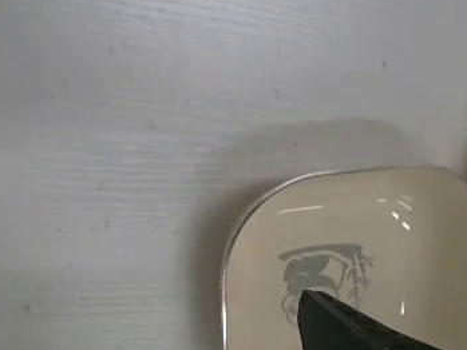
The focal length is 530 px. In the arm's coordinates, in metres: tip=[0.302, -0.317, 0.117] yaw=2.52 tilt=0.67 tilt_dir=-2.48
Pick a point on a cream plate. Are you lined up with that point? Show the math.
Cream plate: at (388, 241)
Spot straight below the gripper: (100, 222)
Offset right in the image ≈ 0.162 m
Offset up in the image ≈ -0.019 m
Image right, in the arm's axes = (cos(yaw), sin(yaw)) = (cos(2.52), sin(2.52)) = (-0.813, 0.582)
Image up, in the arm's axes = (-sin(yaw), cos(yaw)) = (-0.582, -0.813)
Move = offset right · image right + offset up · image up = 0.162 · (-0.813, 0.582) + (-0.019) · (-0.582, -0.813) = (-0.121, 0.110) m
Target = tip + move = (0.302, -0.317) + (-0.121, 0.110) = (0.181, -0.207) m
Distance to move = √((-0.121)² + 0.110²) = 0.164 m
Lined up (within 0.02 m)? 0.164 ≥ 0.02, so no
